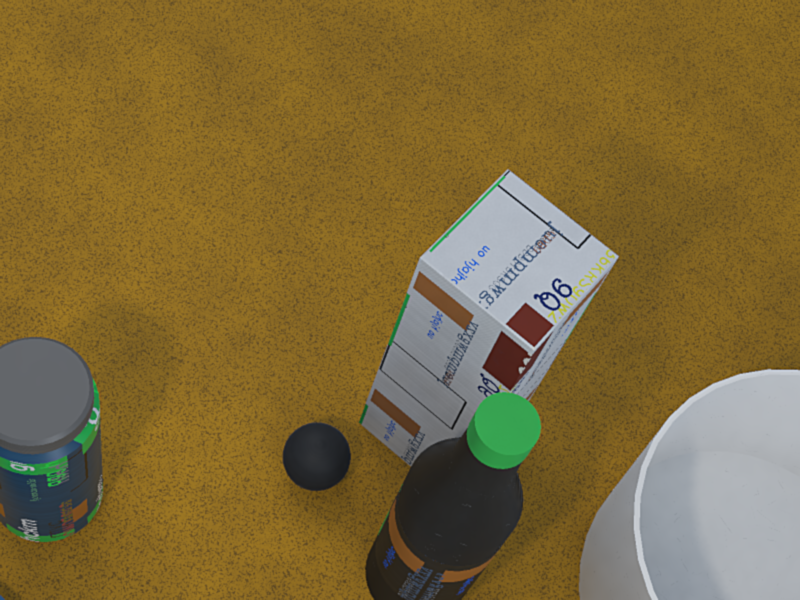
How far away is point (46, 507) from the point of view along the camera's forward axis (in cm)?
75.9

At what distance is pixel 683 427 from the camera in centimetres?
84.5

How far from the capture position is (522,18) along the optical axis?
1.04 metres

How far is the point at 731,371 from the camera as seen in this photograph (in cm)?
94.0

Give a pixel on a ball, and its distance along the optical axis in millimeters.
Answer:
(316, 456), 825 millimeters

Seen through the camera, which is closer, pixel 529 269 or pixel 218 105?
pixel 529 269

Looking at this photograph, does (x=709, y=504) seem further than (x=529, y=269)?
Yes

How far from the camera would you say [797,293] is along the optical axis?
97.6cm

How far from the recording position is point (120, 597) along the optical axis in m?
0.81

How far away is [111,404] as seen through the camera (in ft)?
2.82

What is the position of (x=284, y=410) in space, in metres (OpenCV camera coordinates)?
(-0.070, 0.067, 0.876)

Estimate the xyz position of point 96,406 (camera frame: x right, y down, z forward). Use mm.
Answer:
(-150, 53, 719)

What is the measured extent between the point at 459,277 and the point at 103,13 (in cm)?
41.4

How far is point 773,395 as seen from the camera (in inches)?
32.90

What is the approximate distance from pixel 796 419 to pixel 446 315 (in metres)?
0.26

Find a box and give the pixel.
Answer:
[483, 316]

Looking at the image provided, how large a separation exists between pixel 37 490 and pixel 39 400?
0.06 m

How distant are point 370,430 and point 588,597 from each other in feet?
0.53

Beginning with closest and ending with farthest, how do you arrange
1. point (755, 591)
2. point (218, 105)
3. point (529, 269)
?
point (529, 269) < point (755, 591) < point (218, 105)
